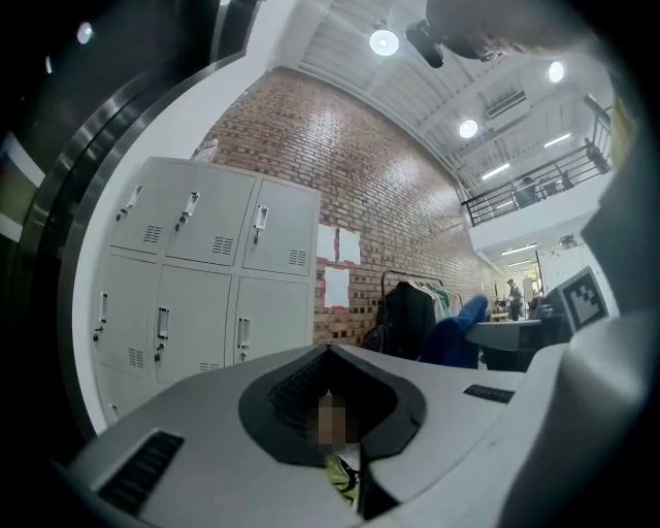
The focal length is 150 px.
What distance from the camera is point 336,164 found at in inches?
57.12

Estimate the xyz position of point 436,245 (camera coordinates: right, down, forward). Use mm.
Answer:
(1588, -262, 2055)

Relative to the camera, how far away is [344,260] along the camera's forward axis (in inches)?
48.21

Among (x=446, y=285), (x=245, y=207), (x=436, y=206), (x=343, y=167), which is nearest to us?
(x=245, y=207)

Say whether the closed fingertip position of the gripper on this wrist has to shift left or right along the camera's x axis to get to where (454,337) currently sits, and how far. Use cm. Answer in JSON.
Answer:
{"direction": "right", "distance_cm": 13.1}

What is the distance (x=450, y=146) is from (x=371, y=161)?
169.23 inches

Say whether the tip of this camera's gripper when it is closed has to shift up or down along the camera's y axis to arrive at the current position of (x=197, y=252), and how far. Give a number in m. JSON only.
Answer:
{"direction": "up", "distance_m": 0.093}

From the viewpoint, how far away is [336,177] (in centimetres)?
140.2

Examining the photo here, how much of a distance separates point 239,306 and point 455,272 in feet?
9.850

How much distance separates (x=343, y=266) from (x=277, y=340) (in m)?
0.796

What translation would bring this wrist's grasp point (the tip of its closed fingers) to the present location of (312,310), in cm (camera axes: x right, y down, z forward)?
(-7.6, 13.5, 48.9)

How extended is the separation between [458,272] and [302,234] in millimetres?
2933

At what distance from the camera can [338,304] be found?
111.6cm

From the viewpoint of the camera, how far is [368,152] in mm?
1810

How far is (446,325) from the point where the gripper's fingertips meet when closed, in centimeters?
12.8

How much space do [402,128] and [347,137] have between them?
2691mm

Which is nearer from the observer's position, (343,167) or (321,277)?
(321,277)

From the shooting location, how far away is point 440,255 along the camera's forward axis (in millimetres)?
2067

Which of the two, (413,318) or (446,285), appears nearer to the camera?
(413,318)

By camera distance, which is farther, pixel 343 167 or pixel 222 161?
pixel 343 167

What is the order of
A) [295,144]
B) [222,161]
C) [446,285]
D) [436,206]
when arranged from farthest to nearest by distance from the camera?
[436,206] → [446,285] → [295,144] → [222,161]

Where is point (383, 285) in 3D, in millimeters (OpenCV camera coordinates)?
(370, 151, 1050)

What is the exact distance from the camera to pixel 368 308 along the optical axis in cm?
123.0

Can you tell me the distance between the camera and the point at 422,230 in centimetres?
193.1

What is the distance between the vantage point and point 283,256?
1.945ft

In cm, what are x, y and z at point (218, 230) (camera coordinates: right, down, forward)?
(-41.1, -12.1, 49.5)

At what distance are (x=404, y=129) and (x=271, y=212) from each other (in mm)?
4541
